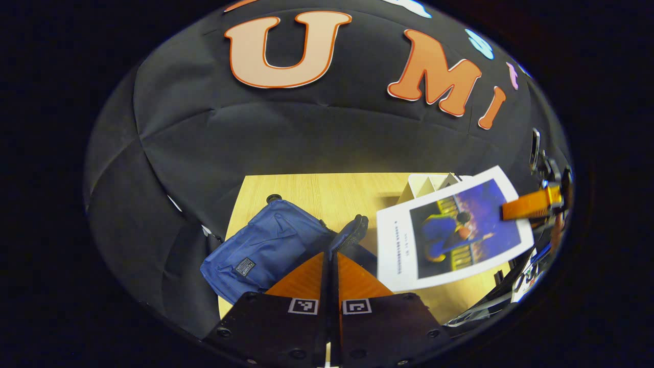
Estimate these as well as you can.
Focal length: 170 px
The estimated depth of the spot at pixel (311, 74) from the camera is 32.4 cm.
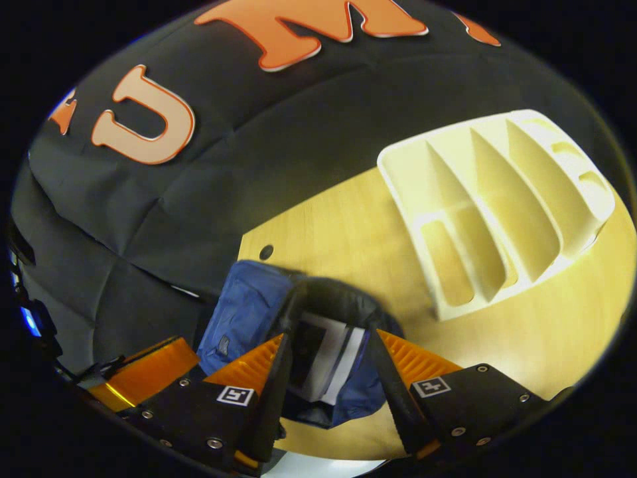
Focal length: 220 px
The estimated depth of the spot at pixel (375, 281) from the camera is 36.7 cm.
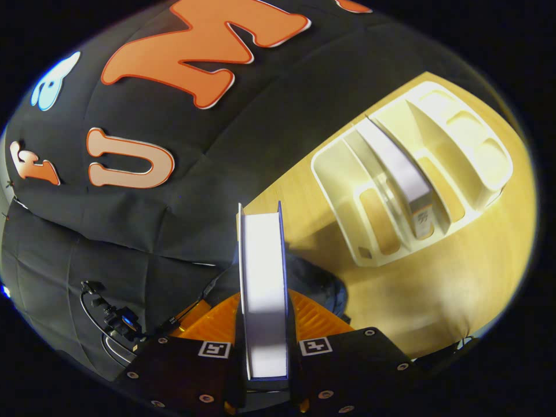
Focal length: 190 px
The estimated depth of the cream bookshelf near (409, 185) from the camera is 16.9 cm.
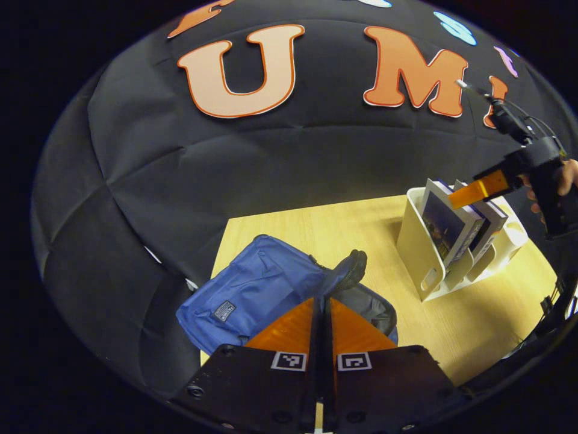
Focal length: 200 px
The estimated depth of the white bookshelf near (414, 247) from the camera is 36.5 cm.
